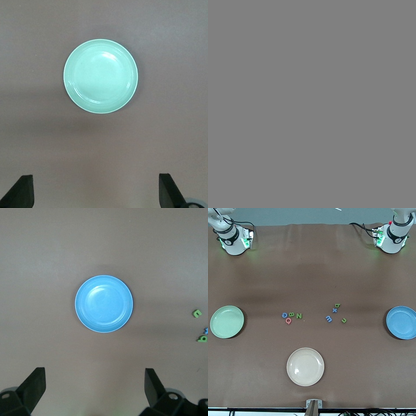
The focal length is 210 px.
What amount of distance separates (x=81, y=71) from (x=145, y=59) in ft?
0.580

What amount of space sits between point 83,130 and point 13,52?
291 millimetres

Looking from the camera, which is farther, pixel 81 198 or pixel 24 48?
pixel 81 198

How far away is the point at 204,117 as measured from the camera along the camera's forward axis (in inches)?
23.52

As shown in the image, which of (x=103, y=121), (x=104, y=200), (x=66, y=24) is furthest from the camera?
(x=104, y=200)

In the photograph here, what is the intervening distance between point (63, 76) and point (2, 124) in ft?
0.805

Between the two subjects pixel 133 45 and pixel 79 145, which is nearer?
pixel 133 45

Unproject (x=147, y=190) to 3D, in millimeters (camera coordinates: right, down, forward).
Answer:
(134, 266, 655)

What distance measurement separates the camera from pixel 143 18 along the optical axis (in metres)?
0.551

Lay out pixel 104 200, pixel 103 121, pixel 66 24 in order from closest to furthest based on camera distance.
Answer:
pixel 66 24, pixel 103 121, pixel 104 200

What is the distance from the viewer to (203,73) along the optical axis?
1.875 feet

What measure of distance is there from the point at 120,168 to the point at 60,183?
0.633 ft

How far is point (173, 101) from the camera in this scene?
59.3cm

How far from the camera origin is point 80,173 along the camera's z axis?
0.655m

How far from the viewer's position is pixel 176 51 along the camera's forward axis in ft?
1.849

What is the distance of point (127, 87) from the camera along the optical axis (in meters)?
0.582

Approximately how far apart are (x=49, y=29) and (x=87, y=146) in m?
0.345

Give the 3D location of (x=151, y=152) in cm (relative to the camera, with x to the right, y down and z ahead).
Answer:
(13.9, 14.2, 62.8)

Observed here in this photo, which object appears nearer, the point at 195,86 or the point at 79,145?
the point at 195,86

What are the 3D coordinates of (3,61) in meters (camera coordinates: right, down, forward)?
(-0.281, -0.117, 0.596)

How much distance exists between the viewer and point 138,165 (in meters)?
0.640

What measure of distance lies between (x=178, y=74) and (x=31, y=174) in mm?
528

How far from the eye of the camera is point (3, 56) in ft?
1.945
